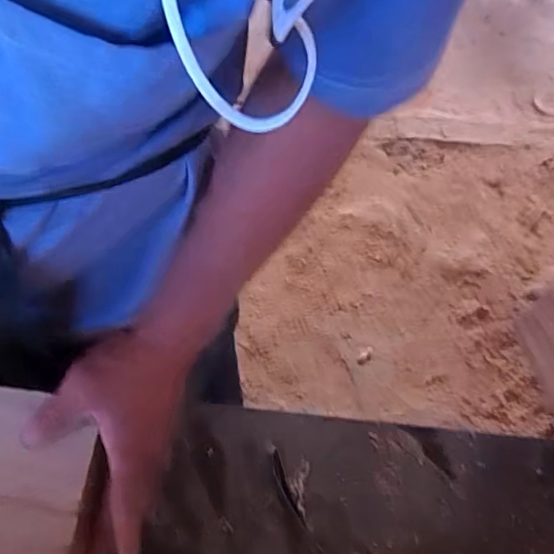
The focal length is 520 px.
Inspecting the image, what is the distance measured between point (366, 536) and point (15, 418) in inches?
11.01

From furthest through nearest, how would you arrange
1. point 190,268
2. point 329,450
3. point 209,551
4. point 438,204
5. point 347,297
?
point 438,204, point 347,297, point 329,450, point 209,551, point 190,268

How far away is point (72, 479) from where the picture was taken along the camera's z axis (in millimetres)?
337

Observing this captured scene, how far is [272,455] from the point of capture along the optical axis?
427 mm

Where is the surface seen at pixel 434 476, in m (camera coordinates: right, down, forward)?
(0.126, 0.162, 0.431)

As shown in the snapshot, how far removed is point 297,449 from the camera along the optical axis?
431 millimetres

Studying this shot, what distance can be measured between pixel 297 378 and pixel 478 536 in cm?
86.4

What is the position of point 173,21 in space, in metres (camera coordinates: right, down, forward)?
(-0.033, -0.081, 0.164)

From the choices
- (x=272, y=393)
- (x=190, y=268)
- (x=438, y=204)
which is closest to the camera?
(x=190, y=268)

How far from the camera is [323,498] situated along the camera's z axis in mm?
416

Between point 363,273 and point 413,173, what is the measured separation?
0.398 metres

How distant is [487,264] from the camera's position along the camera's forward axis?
1467 mm

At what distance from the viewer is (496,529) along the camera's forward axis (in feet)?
1.367

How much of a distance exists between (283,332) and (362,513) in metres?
0.900

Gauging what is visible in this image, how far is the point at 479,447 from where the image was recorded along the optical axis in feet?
1.450

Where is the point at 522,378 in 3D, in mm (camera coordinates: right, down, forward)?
(582, 245, 1306)

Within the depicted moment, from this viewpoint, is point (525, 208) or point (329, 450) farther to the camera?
point (525, 208)

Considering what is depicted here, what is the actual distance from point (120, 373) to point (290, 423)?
0.548ft

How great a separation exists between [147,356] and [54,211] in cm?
11.6

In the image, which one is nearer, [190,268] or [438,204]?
[190,268]

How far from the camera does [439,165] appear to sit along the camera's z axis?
166.3 centimetres

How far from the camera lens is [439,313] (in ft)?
4.527

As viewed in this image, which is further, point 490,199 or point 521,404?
point 490,199
